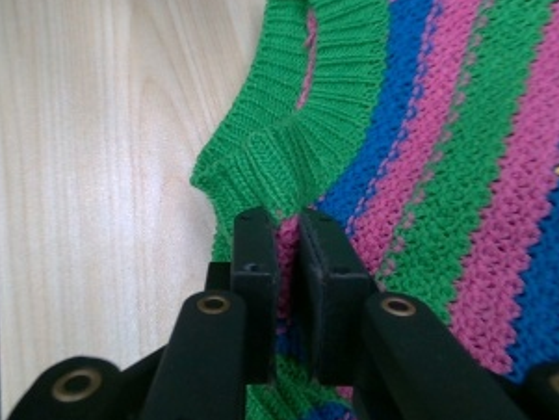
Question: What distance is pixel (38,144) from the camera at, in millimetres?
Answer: 157 mm

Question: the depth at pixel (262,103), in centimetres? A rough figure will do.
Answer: 14 cm

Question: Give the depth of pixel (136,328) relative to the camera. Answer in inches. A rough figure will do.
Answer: 5 in

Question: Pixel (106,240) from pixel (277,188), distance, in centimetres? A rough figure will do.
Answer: 7 cm

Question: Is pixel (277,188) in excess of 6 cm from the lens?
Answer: yes

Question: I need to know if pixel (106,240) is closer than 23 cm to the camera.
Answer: yes

